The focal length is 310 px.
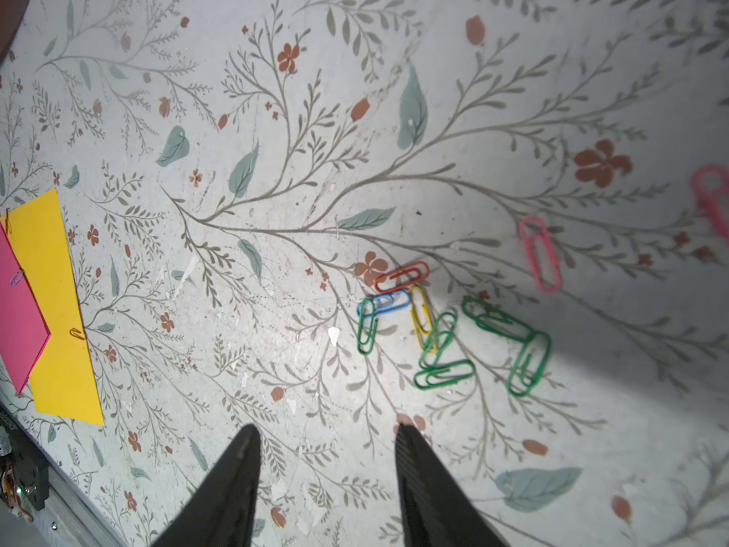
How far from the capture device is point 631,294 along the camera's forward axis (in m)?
0.115

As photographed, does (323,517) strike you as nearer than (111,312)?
Yes

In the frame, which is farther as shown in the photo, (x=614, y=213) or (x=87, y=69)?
(x=87, y=69)

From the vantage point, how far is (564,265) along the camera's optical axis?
12.1 cm

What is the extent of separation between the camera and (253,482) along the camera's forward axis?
8.6 cm

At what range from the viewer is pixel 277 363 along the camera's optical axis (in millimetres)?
176

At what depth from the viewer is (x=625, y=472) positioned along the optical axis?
0.406 feet

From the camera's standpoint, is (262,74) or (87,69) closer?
(262,74)

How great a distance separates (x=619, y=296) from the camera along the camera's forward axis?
0.382 feet

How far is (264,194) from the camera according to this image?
0.536 feet

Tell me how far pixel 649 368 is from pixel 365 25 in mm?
163

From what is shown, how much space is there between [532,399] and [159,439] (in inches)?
10.40

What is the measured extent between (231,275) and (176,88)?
4.45 inches

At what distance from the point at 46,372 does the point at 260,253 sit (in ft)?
1.068

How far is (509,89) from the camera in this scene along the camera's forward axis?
11.8 centimetres

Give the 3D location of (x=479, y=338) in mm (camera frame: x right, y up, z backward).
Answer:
(47, -25, -135)

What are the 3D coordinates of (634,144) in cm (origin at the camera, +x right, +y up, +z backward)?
(8.7, 3.9, -10.9)

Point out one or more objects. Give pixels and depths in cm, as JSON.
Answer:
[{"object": "blue clip", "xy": [17, 278], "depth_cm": 28.9}, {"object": "orange clip", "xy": [76, 332], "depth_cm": 25.8}]
